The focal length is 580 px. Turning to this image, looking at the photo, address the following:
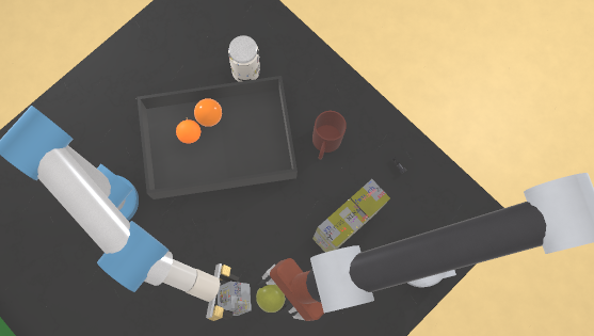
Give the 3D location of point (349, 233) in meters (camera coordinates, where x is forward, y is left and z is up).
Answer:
(1.281, -0.114, -0.145)

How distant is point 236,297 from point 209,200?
32.5 cm

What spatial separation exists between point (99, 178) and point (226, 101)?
0.43m

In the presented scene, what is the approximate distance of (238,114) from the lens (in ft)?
5.09

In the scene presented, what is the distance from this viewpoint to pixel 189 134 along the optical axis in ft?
4.83

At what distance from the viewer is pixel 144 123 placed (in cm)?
148.5

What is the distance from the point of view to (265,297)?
50.38 inches

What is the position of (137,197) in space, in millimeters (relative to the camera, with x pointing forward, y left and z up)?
(1464, 414, -77)

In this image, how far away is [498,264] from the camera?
2149 mm

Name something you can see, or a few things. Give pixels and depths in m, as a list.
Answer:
- box (350,217): 1.290 m
- mug (328,129): 1.547 m
- jar (244,59): 1.444 m

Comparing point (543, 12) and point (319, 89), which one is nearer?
point (319, 89)

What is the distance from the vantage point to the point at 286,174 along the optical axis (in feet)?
4.77

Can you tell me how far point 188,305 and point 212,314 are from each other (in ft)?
0.74

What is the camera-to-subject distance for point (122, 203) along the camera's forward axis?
142.9cm

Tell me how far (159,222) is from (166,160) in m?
0.17

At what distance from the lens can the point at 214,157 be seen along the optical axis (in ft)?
4.98
